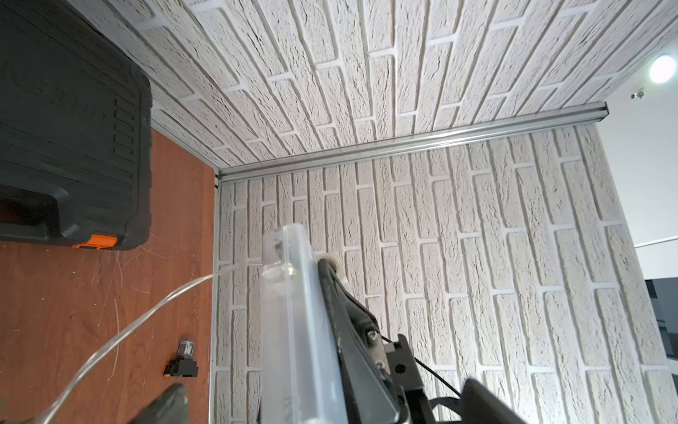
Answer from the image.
1. Depth to point (388, 64), please.
roughly 0.502 m
2. Could you figure out which of point (352, 262) and the ribbed black tool case located at (34, 103) is farther away?
point (352, 262)
3. Am I right that point (630, 3) is closer to the camera than point (626, 393), or not?
yes
